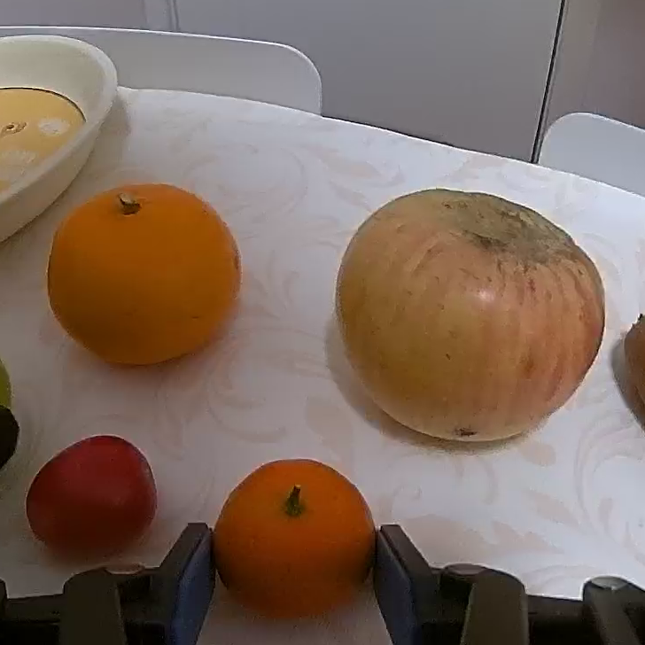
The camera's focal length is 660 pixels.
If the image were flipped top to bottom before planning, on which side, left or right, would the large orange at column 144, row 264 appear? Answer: Left.
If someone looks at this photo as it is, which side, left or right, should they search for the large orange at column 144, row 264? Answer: Left.
